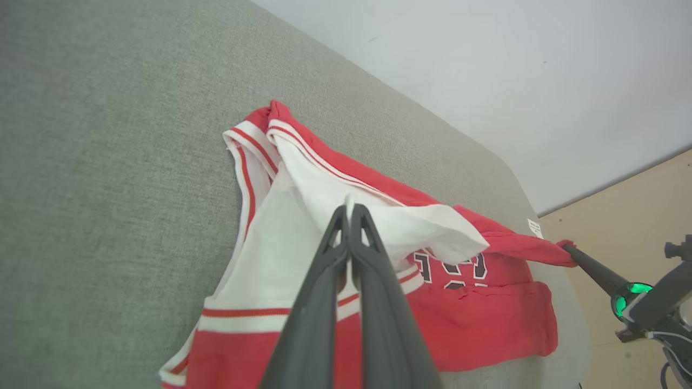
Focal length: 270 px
the spot at <88, 96> or the spot at <159, 59> nearer to camera
spot at <88, 96>
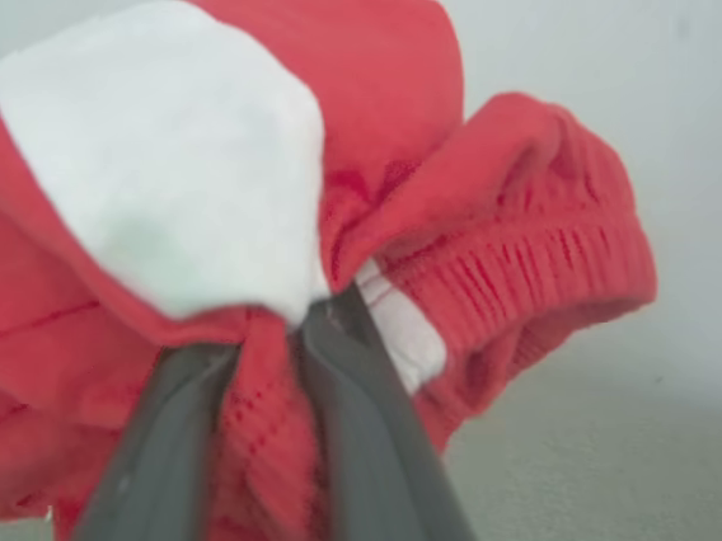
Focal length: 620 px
the spot at <638, 365> or the spot at <711, 100> nearer to camera
spot at <711, 100>
